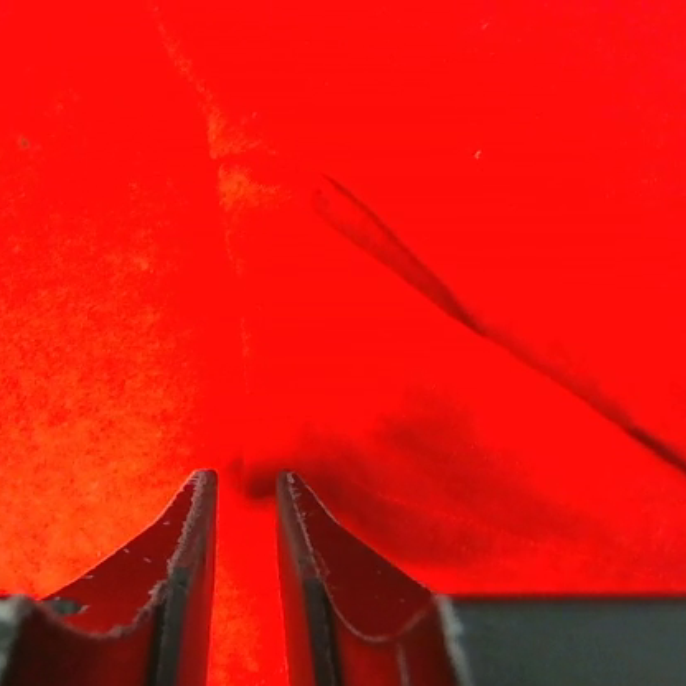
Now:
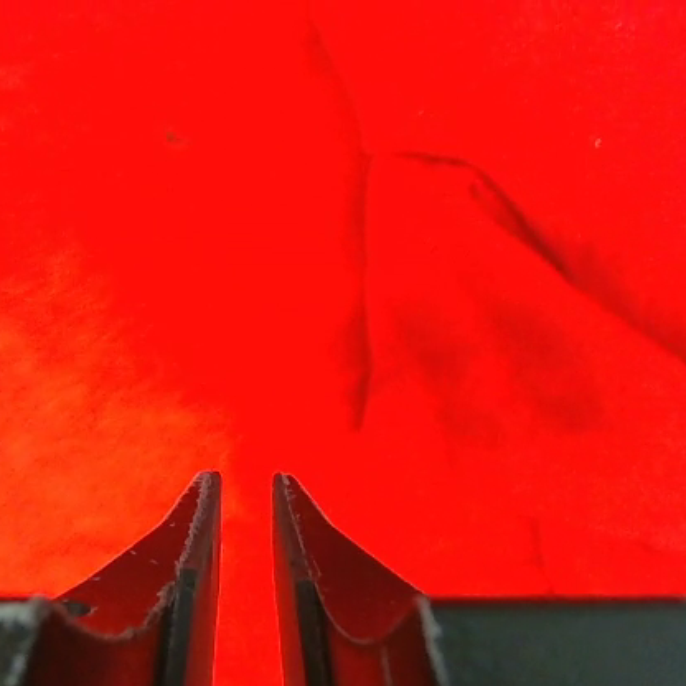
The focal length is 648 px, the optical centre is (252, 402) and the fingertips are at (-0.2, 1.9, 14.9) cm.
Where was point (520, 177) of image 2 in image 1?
[389, 190]
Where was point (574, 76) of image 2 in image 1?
[441, 79]
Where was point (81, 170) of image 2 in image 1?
out of view
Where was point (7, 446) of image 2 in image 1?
out of view
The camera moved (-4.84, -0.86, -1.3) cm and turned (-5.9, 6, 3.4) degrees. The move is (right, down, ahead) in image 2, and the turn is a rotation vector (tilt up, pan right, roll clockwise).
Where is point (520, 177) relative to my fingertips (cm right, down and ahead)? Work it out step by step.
In image 1: (389, 190)
Lens distortion: small
Corrected for the turn = (389, 190) rotated by (5.9, -6, -3.4) degrees = (308, 111)
Parallax in x = 308 − 520 = -212 px
Pixels from centre = 308 − 252 = 56 px
Depth = (focal length × move right − pixels from centre × move ahead) / parallax = (648 × (-4.84) − 56 × (-1.3)) / (-212) = (-3136.32 − (-72.8)) / (-212) = -3063.52 / (-212) = 14.5 cm
Right of the camera = (x − centre x) × depth / focal length = (520 − 252) × 14.5 / 648 = 6.0 cm
Down from the camera = (y − centre y) × depth / focal length = (177 − 402) × 14.5 / 648 = -5.0 cm
Offset = (right, down, depth) − fingertips = (6.0, -5.0, 14.5) − (-0.2, 1.9, 14.9) = (6.2, -6.9, -0.4) cm
Between the fingers? no
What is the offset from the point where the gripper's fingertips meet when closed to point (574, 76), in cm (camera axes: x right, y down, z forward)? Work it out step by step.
In image 1: (441, 79)
Lens distortion: small
Corrected for the turn = (441, 79) rotated by (5.9, -6, -3.4) degrees = (356, -9)
Parallax in x = 356 − 574 = -218 px
Pixels from centre = 356 − 252 = 104 px
Depth = (focal length × move right − pixels from centre × move ahead) / parallax = (648 × (-4.84) − 104 × (-1.3)) / (-218) = (-3136.32 − (-135.2)) / (-218) = -3001.12 / (-218) = 13.8 cm
Right of the camera ≈ 7.0 cm
Down from the camera ≈ -7.0 cm
Offset = (right, down, depth) − fingertips = (7.0, -7.0, 13.8) − (-0.2, 1.9, 14.9) = (7.2, -8.9, -1.1) cm
Between the fingers? no
